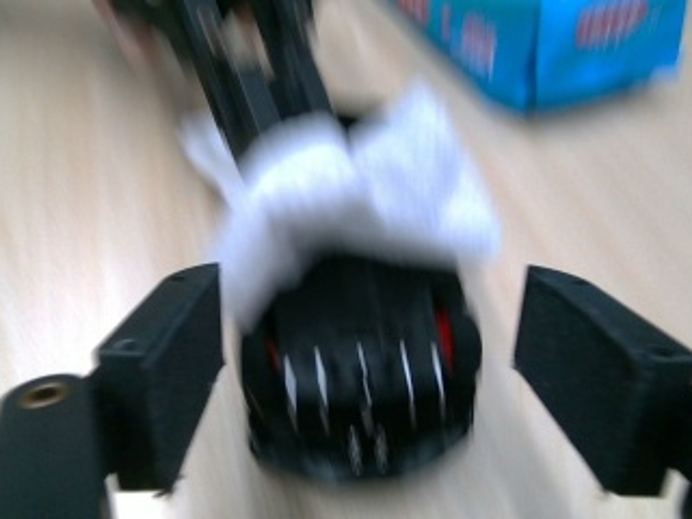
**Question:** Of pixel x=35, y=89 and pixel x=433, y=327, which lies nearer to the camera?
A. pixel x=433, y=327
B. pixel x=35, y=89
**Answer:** A

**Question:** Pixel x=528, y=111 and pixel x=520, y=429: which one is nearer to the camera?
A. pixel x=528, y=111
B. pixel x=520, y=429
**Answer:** B

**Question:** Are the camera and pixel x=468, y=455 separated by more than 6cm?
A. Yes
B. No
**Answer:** A

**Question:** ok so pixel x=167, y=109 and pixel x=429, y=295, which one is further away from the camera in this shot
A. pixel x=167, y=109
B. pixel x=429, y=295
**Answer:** A

